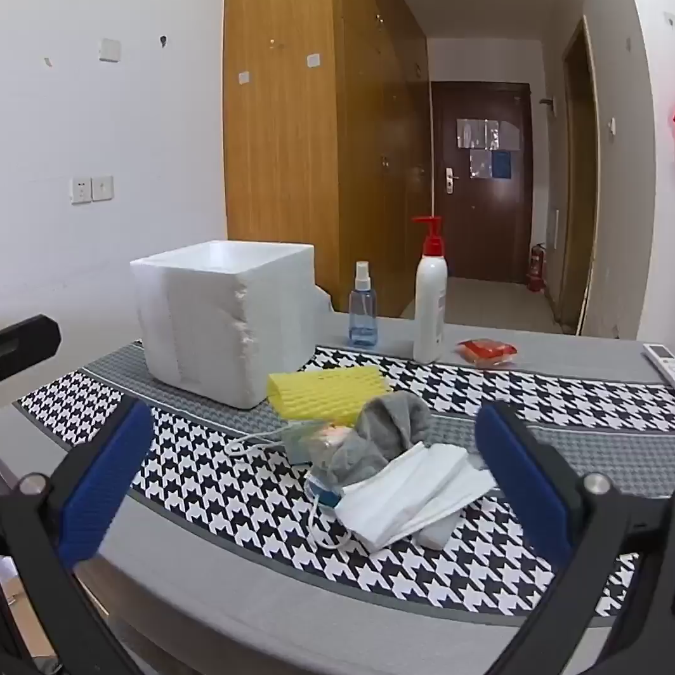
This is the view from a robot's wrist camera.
Prompt: A person stands in front of the camera, facing it. Which of their hands, right or left, is farther from the white square foam box at (226,313)?
Response: left

Prompt: If the camera panned right, would the white square foam box at (226,313)'s distance from the centre of the view grow?
Response: yes

